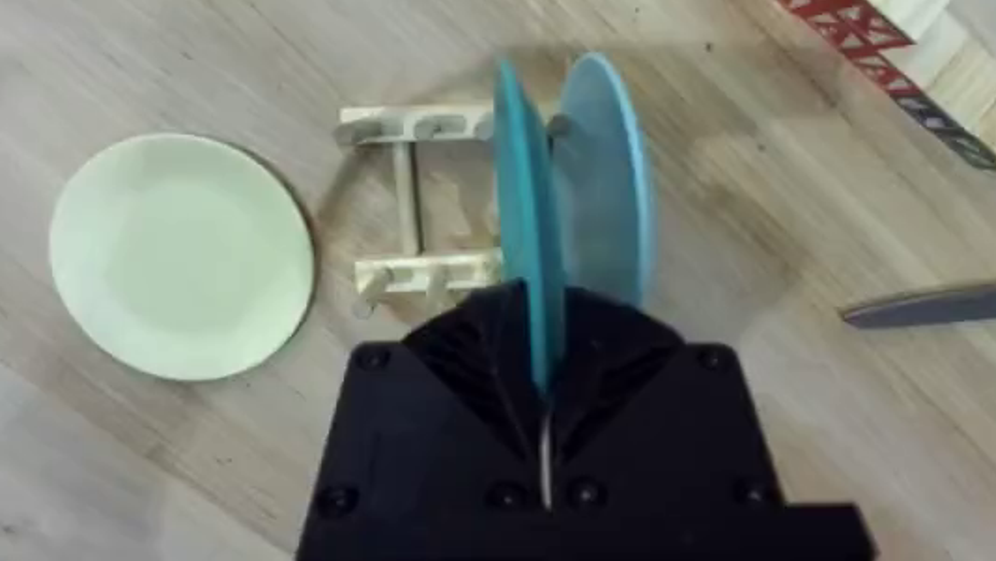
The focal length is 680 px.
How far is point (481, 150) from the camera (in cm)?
31.7
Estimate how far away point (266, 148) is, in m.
0.310
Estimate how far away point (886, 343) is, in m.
0.354
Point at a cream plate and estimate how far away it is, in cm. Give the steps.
Position in the image: (180, 240)
Opposite edges: (51, 258), (313, 258)
Apparent size = 313 − 51 = 262 px
Physical size ≈ 11.5 cm
Distance from the camera = focal length × physical size / apparent size = 680 × 11.5 / 262 = 29.8 cm
